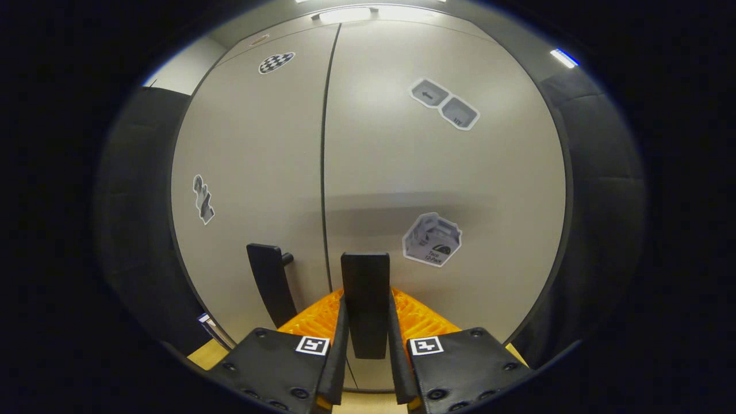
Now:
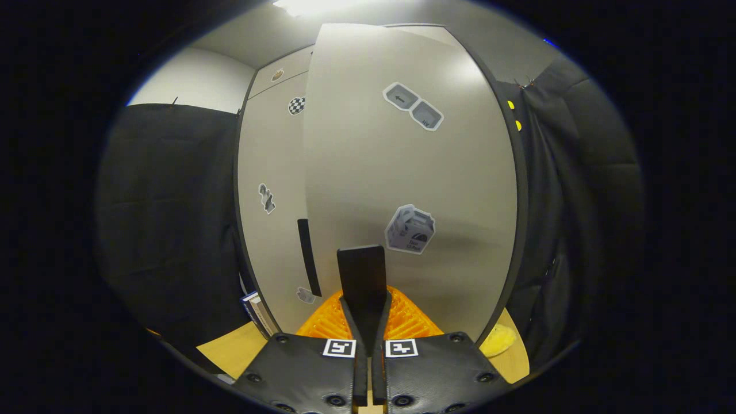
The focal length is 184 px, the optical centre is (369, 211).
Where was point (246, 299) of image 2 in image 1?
[201, 318]
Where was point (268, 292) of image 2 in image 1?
[221, 319]
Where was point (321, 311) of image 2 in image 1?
on the gripper
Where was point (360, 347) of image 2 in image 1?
on the gripper
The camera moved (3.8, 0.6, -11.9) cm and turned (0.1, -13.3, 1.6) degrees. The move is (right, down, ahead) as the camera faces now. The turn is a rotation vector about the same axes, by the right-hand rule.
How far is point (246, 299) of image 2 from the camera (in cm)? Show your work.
In image 1: (201, 318)
Lens distortion: too large to triangulate
Depth ~ 48.8 cm
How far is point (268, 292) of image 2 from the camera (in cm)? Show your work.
In image 1: (221, 319)
Lens distortion: too large to triangulate
Depth ~ 38.7 cm
